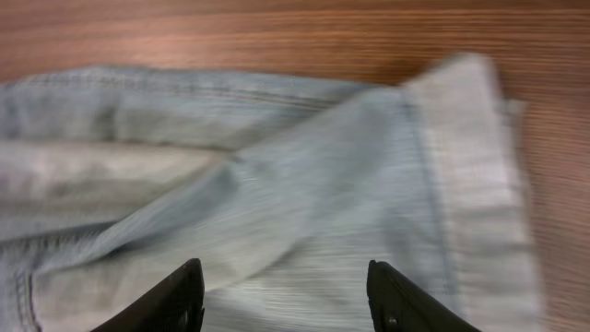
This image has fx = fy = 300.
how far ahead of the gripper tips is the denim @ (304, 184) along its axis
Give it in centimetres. 10.1 cm
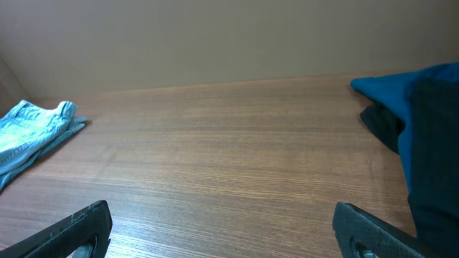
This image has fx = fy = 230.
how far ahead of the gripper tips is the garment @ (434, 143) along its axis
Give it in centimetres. 18.1 cm
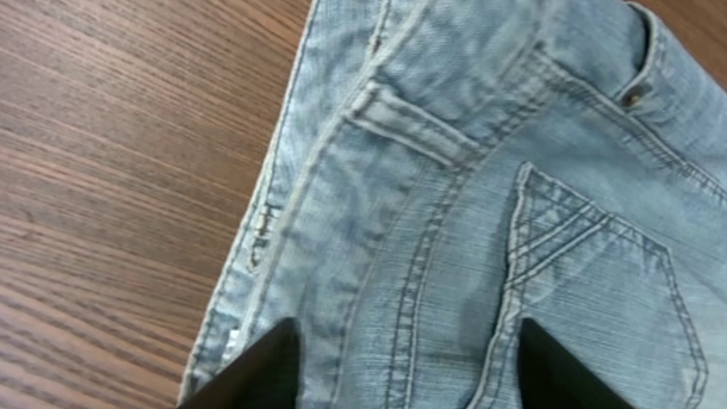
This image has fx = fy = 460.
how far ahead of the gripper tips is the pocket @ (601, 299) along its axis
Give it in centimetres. 10.8 cm
